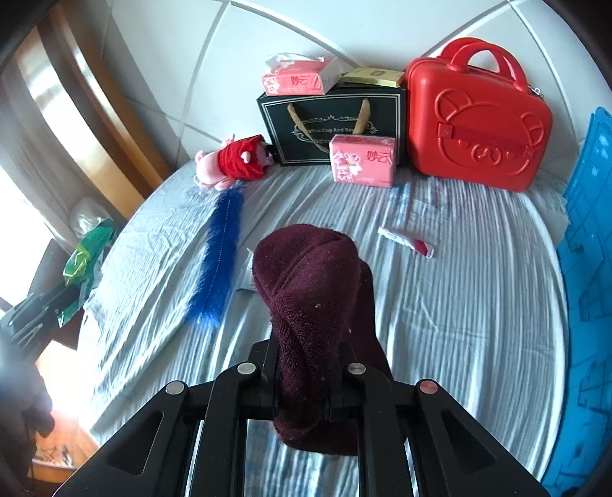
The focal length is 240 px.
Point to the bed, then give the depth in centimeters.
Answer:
(478, 306), 26.8 centimeters

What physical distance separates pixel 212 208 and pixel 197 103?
346 mm

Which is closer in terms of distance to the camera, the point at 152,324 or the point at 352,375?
the point at 352,375

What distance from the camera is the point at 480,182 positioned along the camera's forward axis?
355 mm

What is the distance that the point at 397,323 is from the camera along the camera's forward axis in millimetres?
289

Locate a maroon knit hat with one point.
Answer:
[310,291]

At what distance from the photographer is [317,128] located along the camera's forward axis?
1.343ft

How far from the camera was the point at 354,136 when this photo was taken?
1.265ft

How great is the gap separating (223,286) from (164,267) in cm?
18.3

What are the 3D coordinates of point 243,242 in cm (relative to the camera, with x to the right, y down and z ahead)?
(-10.7, -3.4, 42.1)

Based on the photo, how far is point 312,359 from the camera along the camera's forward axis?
7.8 cm

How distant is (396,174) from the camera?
16.99 inches

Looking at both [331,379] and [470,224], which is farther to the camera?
[470,224]

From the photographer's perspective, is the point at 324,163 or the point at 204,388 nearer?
the point at 204,388

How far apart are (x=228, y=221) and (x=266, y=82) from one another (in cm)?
27.9

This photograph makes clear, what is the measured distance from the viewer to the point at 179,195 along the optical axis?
577 mm

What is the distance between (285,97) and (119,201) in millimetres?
884

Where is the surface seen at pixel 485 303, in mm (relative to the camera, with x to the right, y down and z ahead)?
(271, 62, 265)

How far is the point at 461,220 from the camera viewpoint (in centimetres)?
34.6
